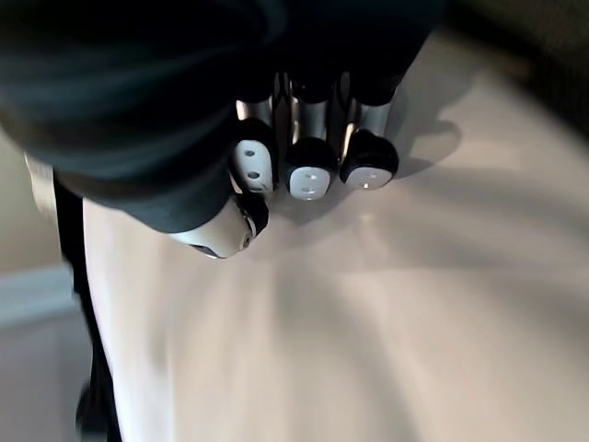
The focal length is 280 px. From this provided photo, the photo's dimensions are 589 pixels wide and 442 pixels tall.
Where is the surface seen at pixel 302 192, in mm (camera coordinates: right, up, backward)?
(6, 16, -116)

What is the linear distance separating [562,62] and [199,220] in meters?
0.161

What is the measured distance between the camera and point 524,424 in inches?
4.01

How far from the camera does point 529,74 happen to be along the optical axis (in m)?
0.121

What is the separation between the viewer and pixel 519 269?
4.56 inches

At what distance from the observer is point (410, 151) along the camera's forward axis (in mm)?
139

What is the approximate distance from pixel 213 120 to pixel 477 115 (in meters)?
0.129

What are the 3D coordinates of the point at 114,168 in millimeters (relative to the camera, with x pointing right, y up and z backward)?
(-35, 13, -56)

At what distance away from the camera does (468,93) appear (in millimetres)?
132

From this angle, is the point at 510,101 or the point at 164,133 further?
the point at 510,101

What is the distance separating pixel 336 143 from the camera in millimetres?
124

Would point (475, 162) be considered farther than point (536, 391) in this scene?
Yes

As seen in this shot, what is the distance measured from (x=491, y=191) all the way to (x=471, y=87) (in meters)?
0.051

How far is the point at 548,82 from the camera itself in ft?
0.385

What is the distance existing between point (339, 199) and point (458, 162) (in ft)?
0.189

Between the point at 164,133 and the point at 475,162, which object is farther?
the point at 475,162

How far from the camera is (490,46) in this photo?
13.0 centimetres

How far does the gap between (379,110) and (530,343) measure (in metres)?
0.107

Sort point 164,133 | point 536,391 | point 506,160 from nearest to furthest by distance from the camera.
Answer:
point 164,133 < point 536,391 < point 506,160

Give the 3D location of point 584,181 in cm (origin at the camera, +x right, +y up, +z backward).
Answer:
(11.8, 2.0, -10.8)

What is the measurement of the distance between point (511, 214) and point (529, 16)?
87 mm

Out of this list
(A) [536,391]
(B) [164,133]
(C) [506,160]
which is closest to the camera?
(B) [164,133]

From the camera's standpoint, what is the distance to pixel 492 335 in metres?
0.114
